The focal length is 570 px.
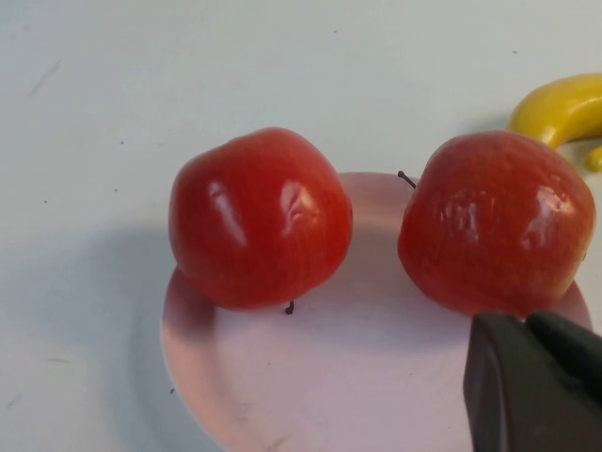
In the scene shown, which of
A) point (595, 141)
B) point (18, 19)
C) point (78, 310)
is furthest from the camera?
point (18, 19)

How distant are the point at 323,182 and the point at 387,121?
0.606 ft

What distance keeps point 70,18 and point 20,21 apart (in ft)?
0.15

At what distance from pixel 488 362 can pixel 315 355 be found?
0.525 ft

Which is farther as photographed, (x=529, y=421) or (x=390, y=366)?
(x=390, y=366)

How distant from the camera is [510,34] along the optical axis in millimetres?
473

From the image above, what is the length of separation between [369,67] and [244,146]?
25.5cm

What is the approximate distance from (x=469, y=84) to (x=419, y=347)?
24.0 centimetres

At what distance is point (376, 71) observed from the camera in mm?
437

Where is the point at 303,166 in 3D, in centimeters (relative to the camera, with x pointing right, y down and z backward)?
(0.2, -2.6, -21.5)

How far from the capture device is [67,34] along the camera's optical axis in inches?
19.63

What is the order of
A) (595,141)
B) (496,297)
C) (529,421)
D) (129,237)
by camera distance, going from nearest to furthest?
(529,421)
(496,297)
(129,237)
(595,141)

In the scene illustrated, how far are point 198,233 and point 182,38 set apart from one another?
0.33 metres

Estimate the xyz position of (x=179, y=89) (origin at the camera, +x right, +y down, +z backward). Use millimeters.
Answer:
(-88, -107, -426)

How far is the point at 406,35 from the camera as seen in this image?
1.574 feet

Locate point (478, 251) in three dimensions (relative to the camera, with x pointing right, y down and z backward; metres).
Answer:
(0.063, 0.006, -0.200)

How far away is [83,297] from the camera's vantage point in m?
0.28

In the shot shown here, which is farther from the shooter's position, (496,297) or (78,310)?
(78,310)

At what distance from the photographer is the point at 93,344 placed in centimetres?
26.2

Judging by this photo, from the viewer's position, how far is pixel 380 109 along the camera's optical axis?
39.7 cm

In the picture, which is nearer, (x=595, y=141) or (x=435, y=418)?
(x=435, y=418)

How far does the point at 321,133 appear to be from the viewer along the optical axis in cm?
38.0

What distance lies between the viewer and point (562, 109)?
33.6 cm
